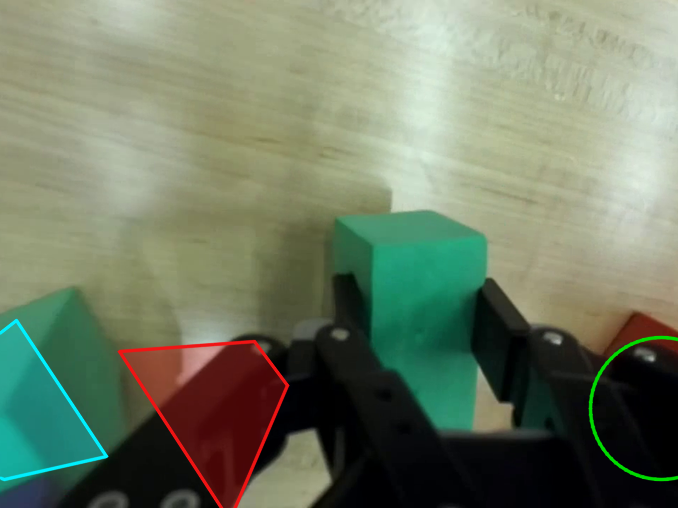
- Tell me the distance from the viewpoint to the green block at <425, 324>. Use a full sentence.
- The depth at the green block at <425, 324> is 15.1 centimeters.
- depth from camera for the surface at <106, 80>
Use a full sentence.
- The camera's distance to the surface at <106, 80> comes out to 16.4 centimeters.
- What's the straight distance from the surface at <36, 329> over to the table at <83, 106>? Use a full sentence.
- From the surface at <36, 329> to the table at <83, 106> it is 7.2 centimeters.
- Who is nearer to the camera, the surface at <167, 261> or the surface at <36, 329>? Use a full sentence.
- Between the surface at <167, 261> and the surface at <36, 329>, the one closer to the camera is the surface at <36, 329>.
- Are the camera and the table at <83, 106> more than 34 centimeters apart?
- No.
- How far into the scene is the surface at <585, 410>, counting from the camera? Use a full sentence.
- The z-distance from the camera to the surface at <585, 410> is 9.4 centimeters.
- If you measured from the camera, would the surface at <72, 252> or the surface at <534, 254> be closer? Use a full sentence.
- Of the surface at <72, 252> and the surface at <534, 254>, the camera is closer to the surface at <72, 252>.
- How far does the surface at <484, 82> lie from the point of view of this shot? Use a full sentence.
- In this image, the depth of the surface at <484, 82> is roughly 19.5 centimeters.
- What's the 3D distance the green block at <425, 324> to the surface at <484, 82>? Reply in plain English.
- Straight-line distance, the green block at <425, 324> to the surface at <484, 82>: 10.0 centimeters.
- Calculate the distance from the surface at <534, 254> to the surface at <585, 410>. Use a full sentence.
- The surface at <534, 254> and the surface at <585, 410> are 14.1 centimeters apart.
